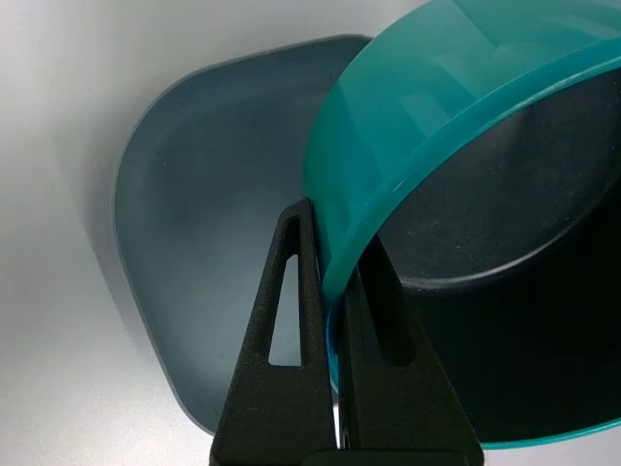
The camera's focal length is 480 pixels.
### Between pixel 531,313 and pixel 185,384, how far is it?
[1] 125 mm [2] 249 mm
1

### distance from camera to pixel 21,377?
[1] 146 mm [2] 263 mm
1

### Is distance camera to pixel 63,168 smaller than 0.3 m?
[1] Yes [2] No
1

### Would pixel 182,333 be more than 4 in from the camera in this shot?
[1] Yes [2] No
1

